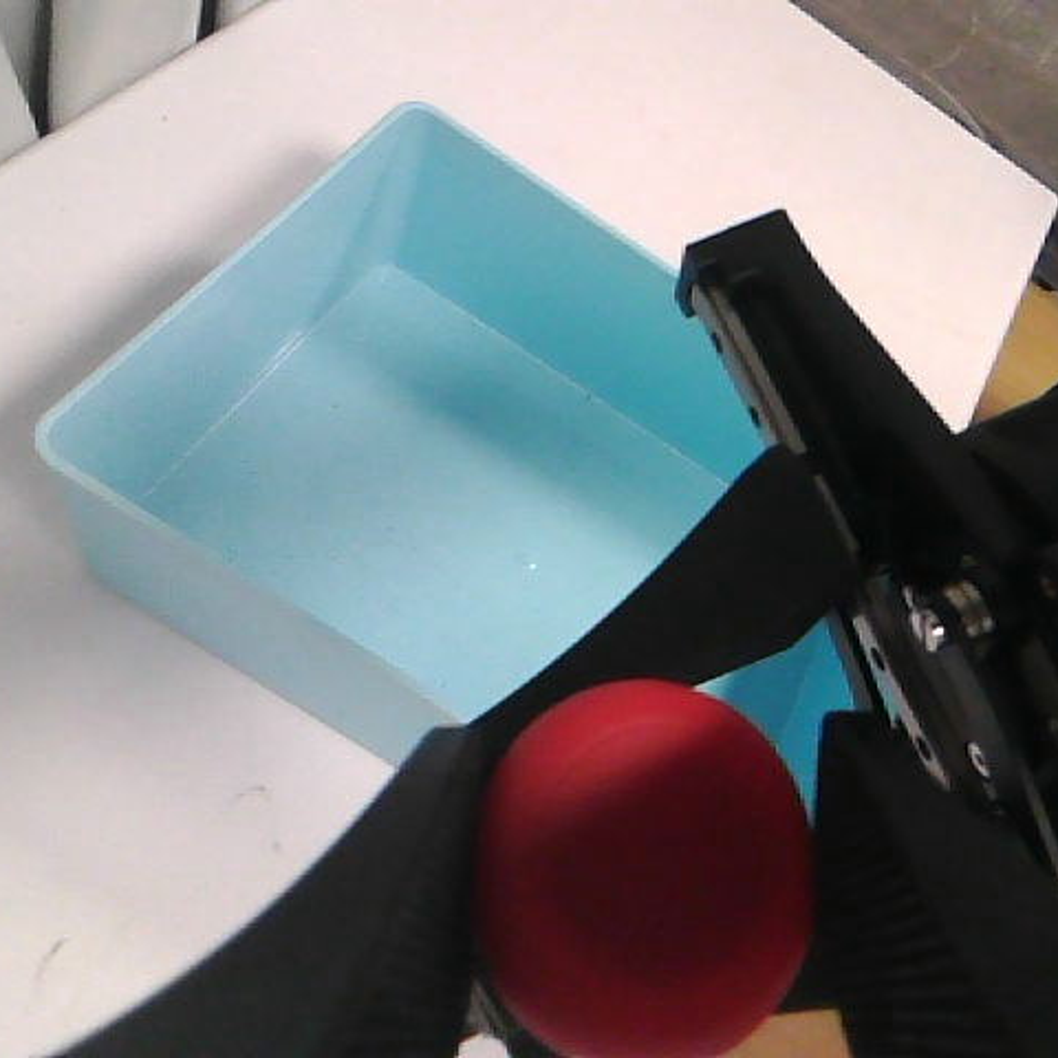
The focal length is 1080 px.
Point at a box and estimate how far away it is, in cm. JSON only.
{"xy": [433, 419], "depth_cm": 52.0}
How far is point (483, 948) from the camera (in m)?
0.099
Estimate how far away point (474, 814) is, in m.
0.102
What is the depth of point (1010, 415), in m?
0.165
